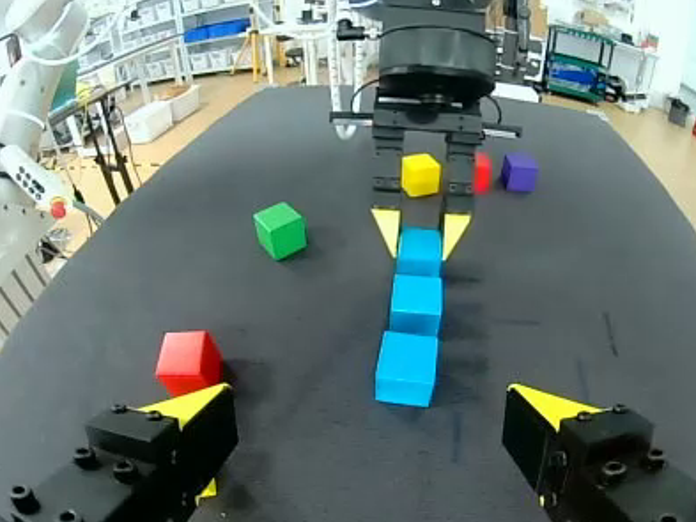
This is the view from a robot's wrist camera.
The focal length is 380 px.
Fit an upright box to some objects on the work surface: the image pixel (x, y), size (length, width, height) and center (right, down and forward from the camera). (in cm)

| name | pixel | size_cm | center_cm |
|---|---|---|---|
| blue cube | [406, 370] | [3.0, 2.8, 2.8] | [3.1, 6.1, 19.6] |

